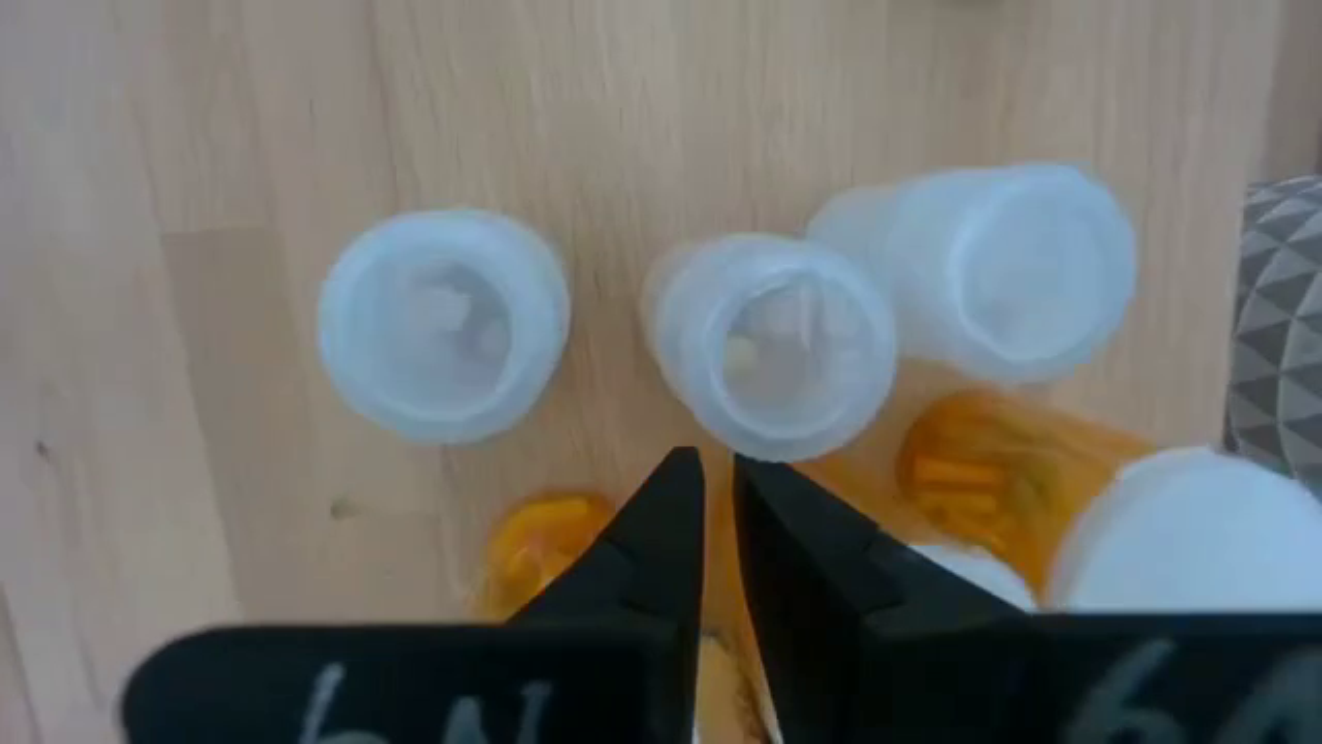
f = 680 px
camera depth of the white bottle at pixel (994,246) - 10 centimeters
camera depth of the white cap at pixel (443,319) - 9 centimeters
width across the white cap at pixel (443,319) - 3 centimeters
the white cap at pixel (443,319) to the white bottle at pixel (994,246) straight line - 8 centimeters
